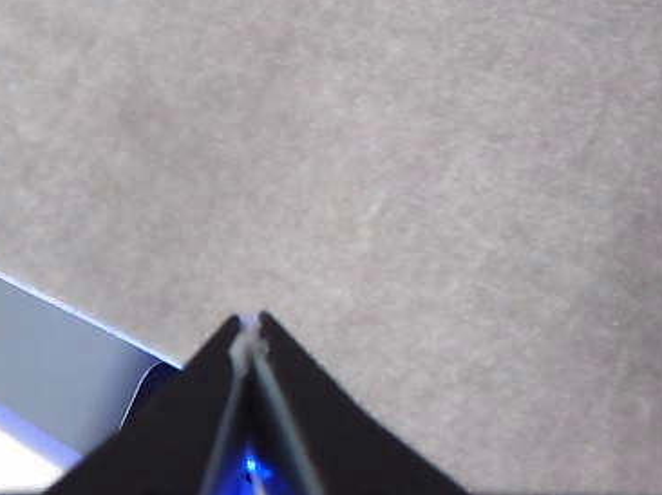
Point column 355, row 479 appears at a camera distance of 3.0 inches.
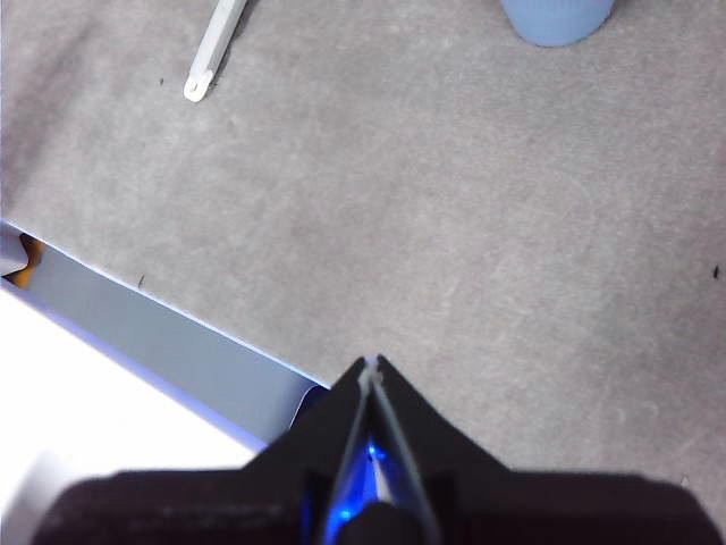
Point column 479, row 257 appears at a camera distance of 11.0 inches.
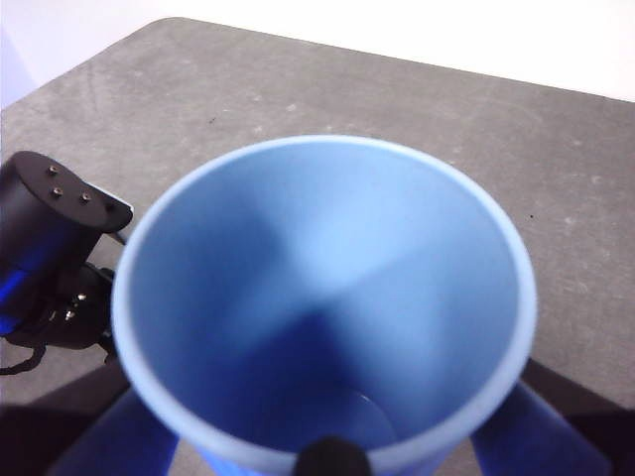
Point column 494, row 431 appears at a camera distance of 3.6 inches.
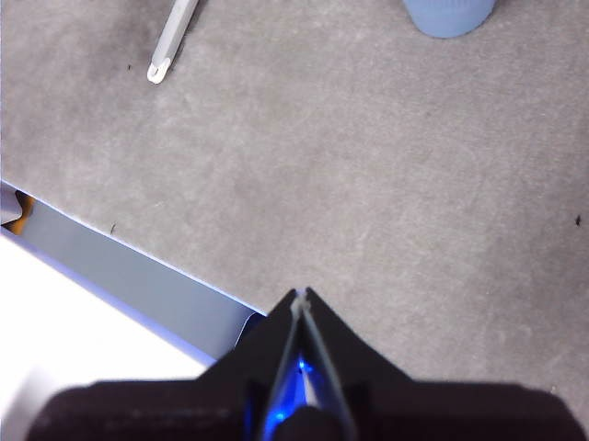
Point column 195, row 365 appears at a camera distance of 12.2 inches.
